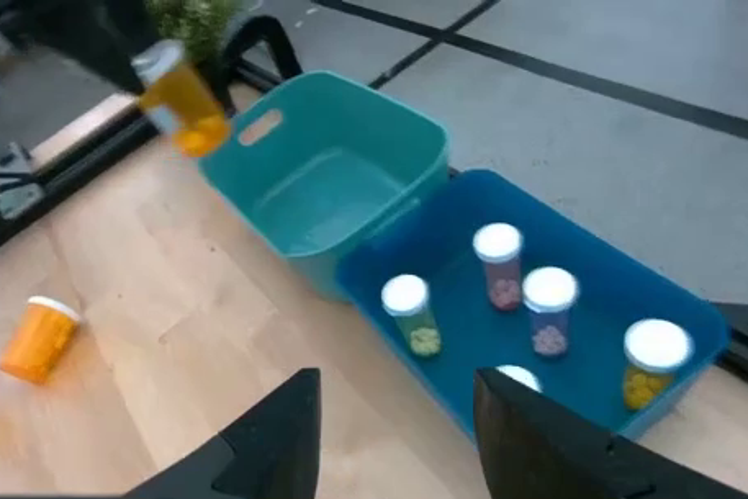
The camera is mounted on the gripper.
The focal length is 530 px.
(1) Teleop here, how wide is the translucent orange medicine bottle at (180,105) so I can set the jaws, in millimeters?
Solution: approximately 43 millimeters
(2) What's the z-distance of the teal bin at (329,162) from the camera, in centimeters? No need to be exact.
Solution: approximately 51 centimeters
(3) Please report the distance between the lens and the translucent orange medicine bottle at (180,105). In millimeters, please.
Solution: approximately 346 millimeters
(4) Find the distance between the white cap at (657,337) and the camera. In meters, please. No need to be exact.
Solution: approximately 0.25 meters
